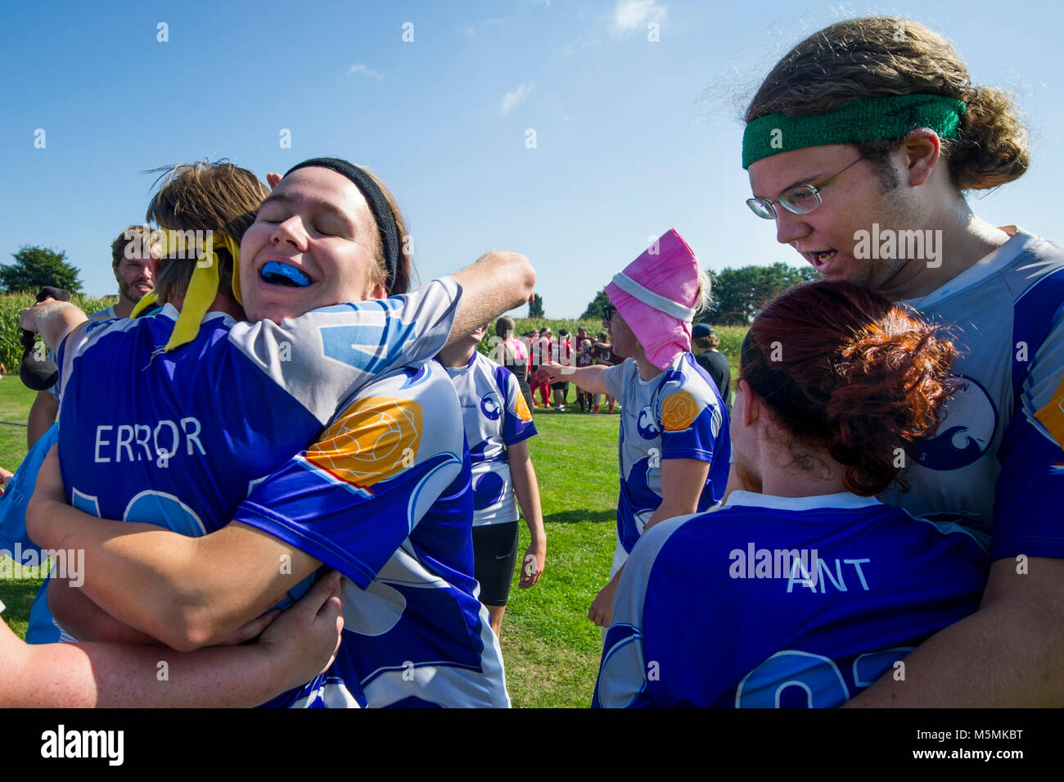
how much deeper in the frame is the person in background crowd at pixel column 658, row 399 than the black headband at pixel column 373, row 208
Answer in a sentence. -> The person in background crowd at pixel column 658, row 399 is more remote from the camera than the black headband at pixel column 373, row 208 by 54.1 centimeters.
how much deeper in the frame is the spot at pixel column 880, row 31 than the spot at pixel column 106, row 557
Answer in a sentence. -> The spot at pixel column 880, row 31 is more remote from the camera than the spot at pixel column 106, row 557 by 19.0 centimeters.
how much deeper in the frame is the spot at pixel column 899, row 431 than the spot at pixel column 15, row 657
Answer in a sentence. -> The spot at pixel column 899, row 431 is more remote from the camera than the spot at pixel column 15, row 657 by 10.3 centimeters.
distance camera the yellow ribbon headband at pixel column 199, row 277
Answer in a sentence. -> The picture puts the yellow ribbon headband at pixel column 199, row 277 at a depth of 73.4 centimeters.
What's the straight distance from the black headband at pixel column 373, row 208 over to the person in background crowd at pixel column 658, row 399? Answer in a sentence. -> The estimated distance from the person in background crowd at pixel column 658, row 399 to the black headband at pixel column 373, row 208 is 72.2 centimeters.
